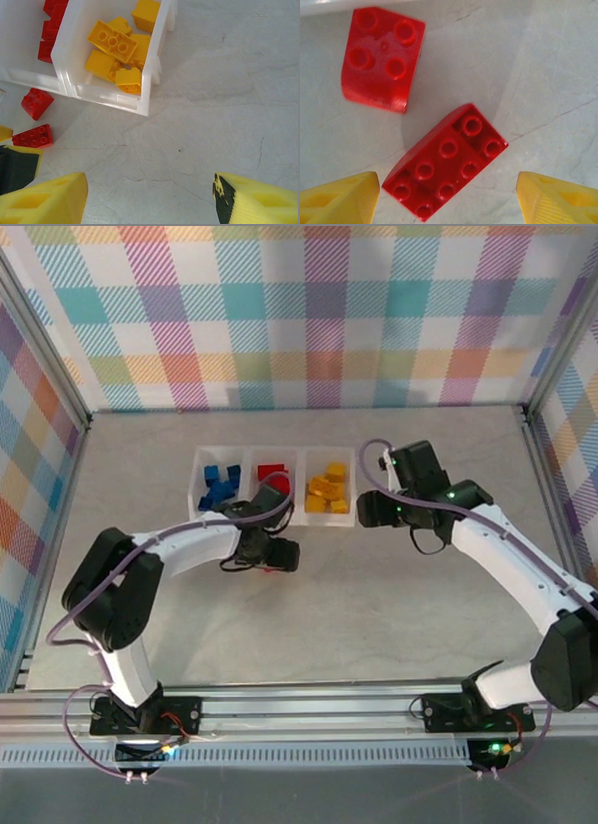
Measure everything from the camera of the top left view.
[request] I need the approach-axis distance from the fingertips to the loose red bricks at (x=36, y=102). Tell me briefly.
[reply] Roughly 19.7 centimetres.
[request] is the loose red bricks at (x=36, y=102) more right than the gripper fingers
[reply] no
